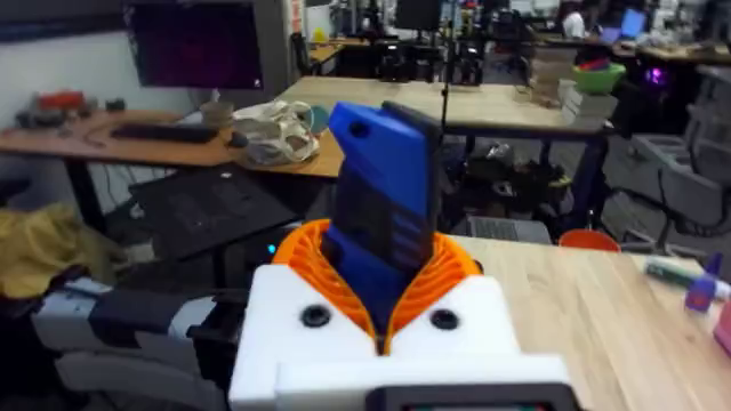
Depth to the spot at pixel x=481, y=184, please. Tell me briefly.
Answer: It's about 2.6 metres away.
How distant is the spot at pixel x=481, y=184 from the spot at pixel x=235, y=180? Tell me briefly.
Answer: About 1.9 metres apart.
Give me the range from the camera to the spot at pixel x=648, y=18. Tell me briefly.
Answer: Its depth is about 4.3 metres.
